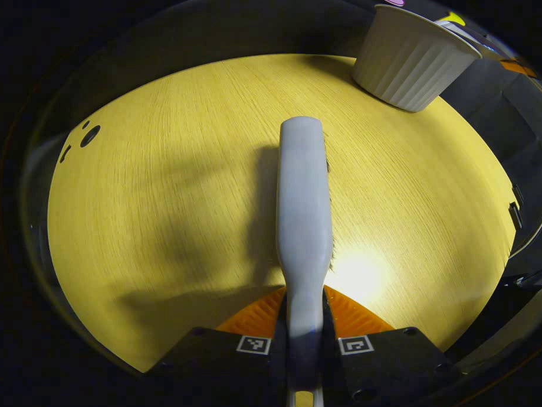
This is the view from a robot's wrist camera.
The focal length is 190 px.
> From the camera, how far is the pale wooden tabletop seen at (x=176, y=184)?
about 179 millimetres
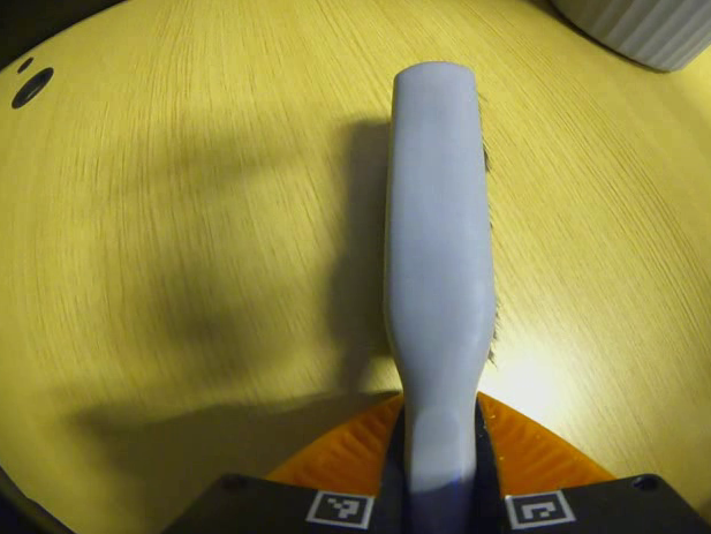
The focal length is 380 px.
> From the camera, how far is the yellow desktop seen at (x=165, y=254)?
about 171 millimetres
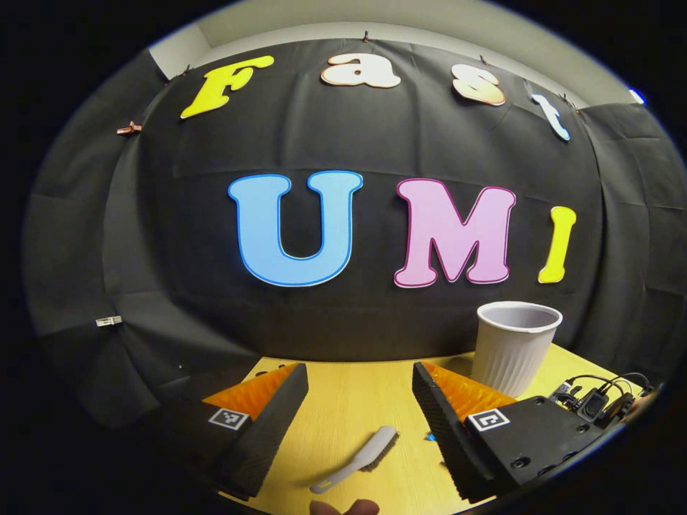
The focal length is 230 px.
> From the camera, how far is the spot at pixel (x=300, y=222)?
about 514 millimetres
